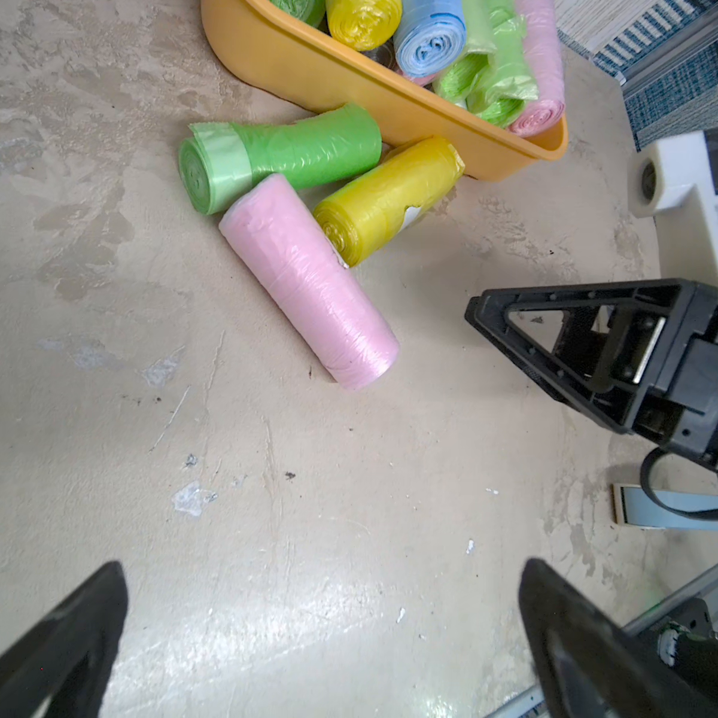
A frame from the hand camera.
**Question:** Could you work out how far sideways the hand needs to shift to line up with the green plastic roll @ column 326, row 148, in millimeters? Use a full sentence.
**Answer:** The lateral offset of the green plastic roll @ column 326, row 148 from the gripper fingertips is 1 mm right.

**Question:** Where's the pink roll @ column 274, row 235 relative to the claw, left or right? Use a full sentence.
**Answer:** Relative to the end effector, the pink roll @ column 274, row 235 falls on the left.

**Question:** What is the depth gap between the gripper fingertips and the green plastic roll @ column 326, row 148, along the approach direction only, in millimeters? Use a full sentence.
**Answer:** The fingertips would draw even with the green plastic roll @ column 326, row 148 after a forward move of 240 mm.

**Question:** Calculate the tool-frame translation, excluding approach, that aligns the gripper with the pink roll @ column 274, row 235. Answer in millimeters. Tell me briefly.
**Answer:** The gripper should go 30 mm left and 36 mm up.

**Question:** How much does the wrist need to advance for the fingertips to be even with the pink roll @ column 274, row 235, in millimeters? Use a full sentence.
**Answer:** The approach-axis offset between the TCP and the pink roll @ column 274, row 235 is 179 mm.

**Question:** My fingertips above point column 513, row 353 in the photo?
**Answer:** No.

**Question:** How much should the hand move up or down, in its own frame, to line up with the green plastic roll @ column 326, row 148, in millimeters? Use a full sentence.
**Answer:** In the tool frame, the up-or-down offset from the tool line to the green plastic roll @ column 326, row 148 is 79 mm up.

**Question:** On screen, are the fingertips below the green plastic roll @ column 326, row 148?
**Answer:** Yes.

